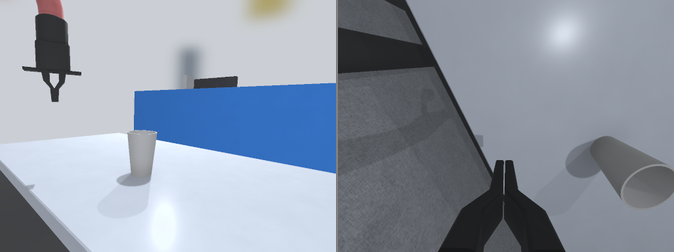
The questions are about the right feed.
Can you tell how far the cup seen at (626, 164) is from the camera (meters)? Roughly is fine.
About 0.22 meters
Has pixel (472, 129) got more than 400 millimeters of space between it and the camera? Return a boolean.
False
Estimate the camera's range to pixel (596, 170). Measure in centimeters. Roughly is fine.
About 33 centimeters
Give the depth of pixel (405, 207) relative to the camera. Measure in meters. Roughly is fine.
About 0.47 meters
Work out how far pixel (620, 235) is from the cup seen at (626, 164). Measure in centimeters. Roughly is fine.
About 29 centimeters
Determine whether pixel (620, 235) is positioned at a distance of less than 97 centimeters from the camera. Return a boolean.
True
